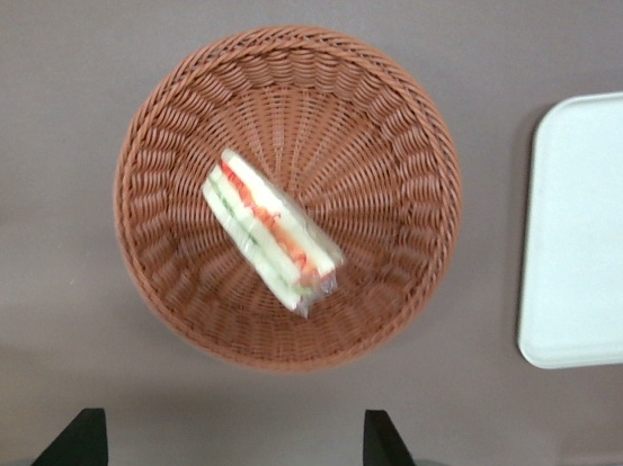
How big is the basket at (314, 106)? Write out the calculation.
Real size ≈ 28.7 cm
Edges: (115, 198), (460, 198)
Size in pixels = 460 − 115 = 345 px
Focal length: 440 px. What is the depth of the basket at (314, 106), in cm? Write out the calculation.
Distance = focal length × real size / size in pixels = 440 × 28.7 / 345 = 36.6 cm
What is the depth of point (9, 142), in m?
0.408
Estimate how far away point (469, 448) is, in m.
0.504
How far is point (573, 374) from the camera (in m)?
0.471
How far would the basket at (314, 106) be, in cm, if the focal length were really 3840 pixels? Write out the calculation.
Distance = focal length × real size / size in pixels = 3840 × 28.7 / 345 = 319.4 cm
